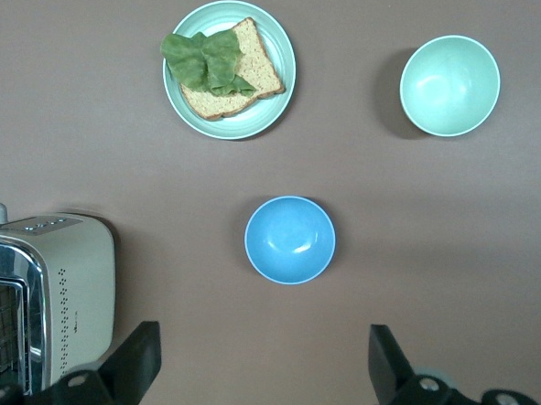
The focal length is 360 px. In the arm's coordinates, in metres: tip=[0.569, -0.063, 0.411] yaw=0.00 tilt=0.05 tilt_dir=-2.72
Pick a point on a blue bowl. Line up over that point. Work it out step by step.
Blue bowl: pixel (289, 237)
Going straight down, the gripper lands at: (293, 220)
Gap right in the image ~ -0.008 m
Gap up in the image ~ -0.028 m
Image right, in the arm's axes = (cos(yaw), sin(yaw)) = (cos(0.00), sin(0.00)) = (1.000, 0.000)
Image up, in the arm's axes = (-sin(yaw), cos(yaw)) = (0.000, 1.000)
Move = gap right * image right + gap up * image up = -0.008 * (1.000, 0.000) + (-0.028) * (0.000, 1.000) = (-0.008, -0.028) m
Target = tip + move = (0.569, -0.063) + (-0.008, -0.028) = (0.561, -0.091) m
Length of the move = sqrt((-0.008)**2 + (-0.028)**2) = 0.029 m
Lined up before moving (within 0.02 m)? 0.029 >= 0.02, so no
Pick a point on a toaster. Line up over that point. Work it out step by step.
Toaster: pixel (53, 274)
Going straight down, the gripper lands at: (293, 220)
Gap right in the image ~ -0.298 m
Gap up in the image ~ -0.044 m
Image right, in the arm's axes = (cos(yaw), sin(yaw)) = (cos(0.00), sin(0.00)) = (1.000, 0.000)
Image up, in the arm's axes = (-sin(yaw), cos(yaw)) = (0.000, 1.000)
Move = gap right * image right + gap up * image up = -0.298 * (1.000, 0.000) + (-0.044) * (0.000, 1.000) = (-0.298, -0.044) m
Target = tip + move = (0.569, -0.063) + (-0.298, -0.044) = (0.271, -0.107) m
Length of the move = sqrt((-0.298)**2 + (-0.044)**2) = 0.301 m
Lined up before moving (within 0.02 m)? 0.301 >= 0.02, so no
